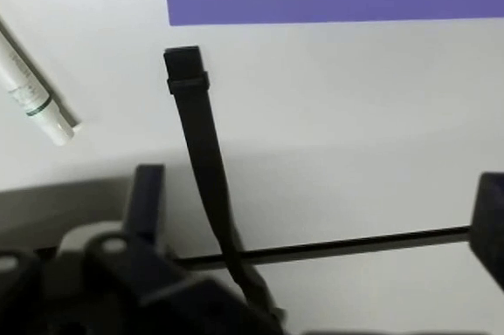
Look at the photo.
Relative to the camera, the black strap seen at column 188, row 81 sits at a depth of 47.5 centimeters.
